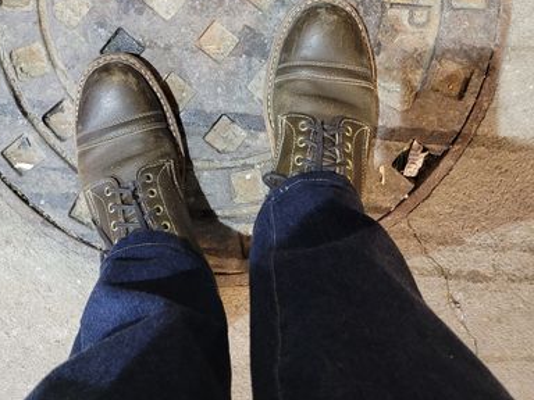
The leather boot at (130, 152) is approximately 11 centimetres in width.
